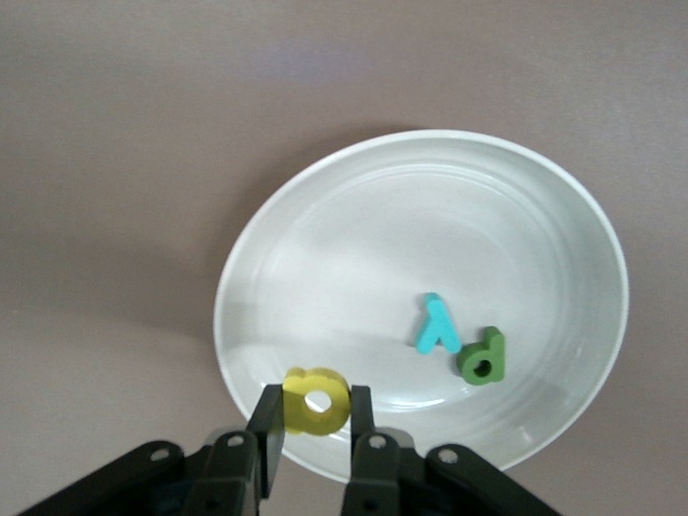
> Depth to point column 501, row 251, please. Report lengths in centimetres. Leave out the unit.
20.6
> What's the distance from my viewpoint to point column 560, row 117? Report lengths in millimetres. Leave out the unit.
190
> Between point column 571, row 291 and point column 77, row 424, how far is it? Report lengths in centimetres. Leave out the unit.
28.7
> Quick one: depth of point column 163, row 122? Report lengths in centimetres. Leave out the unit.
18.6
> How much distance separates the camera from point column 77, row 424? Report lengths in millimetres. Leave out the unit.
245
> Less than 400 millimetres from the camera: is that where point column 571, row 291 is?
yes
